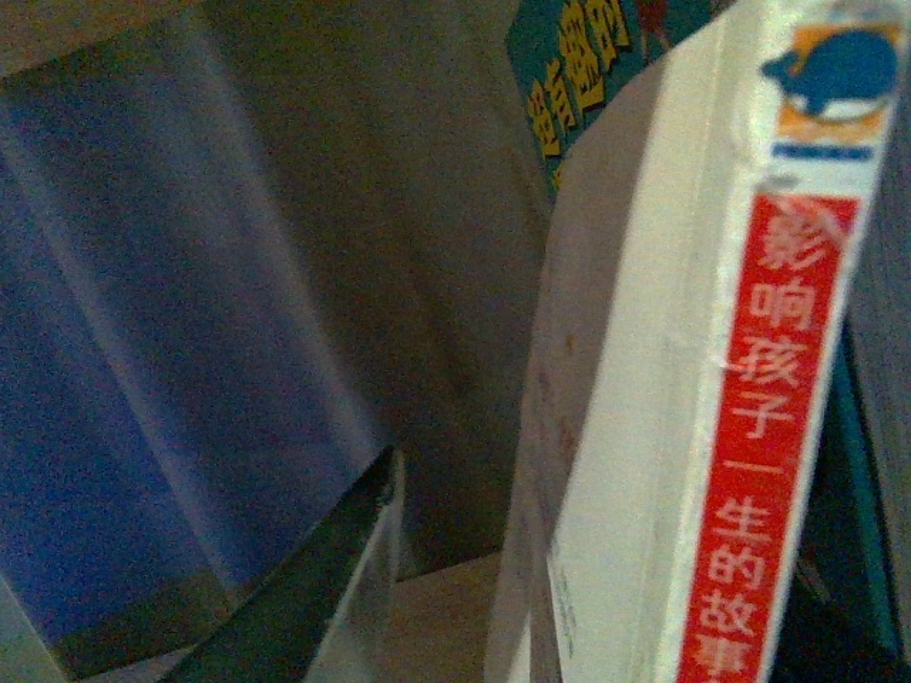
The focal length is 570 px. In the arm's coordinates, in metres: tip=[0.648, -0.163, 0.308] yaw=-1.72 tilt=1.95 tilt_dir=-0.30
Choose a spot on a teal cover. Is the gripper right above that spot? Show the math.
Teal cover: at (582, 64)
Where the gripper would land: (551, 599)
Gap right in the image ≈ 0.058 m
Gap up in the image ≈ 0.071 m
Image right, in the arm's axes = (cos(yaw), sin(yaw)) = (cos(-1.72), sin(-1.72)) = (-0.149, -0.989)
Image up, in the arm's axes = (-sin(yaw), cos(yaw)) = (0.989, -0.149)
Move = gap right × image right + gap up × image up = 0.058 × (-0.149, -0.989) + 0.071 × (0.989, -0.149) = (0.062, -0.068) m
New position = tip + move = (0.648, -0.163) + (0.062, -0.068) = (0.710, -0.231) m
Distance to move = √(0.062² + (-0.068)²) = 0.092 m
Lined up (within 0.02 m)? 0.092 ≥ 0.02, so no
